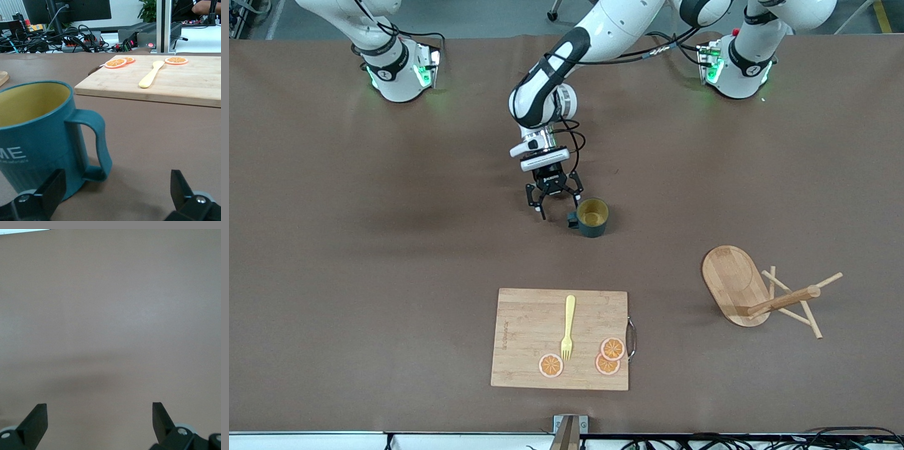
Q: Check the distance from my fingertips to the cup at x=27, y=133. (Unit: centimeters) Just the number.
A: 8.8
